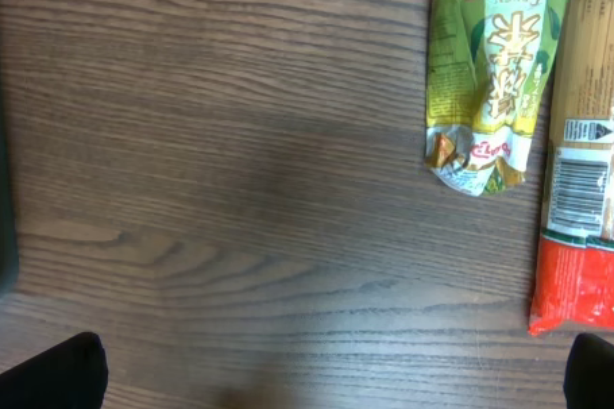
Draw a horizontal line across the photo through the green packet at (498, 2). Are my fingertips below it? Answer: Yes.
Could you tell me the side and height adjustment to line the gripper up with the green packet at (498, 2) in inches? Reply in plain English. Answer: 2.9 inches right and 2.7 inches up, then it's aligned.
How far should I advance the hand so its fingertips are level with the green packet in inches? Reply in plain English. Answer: 5.3 inches from the fingertips.
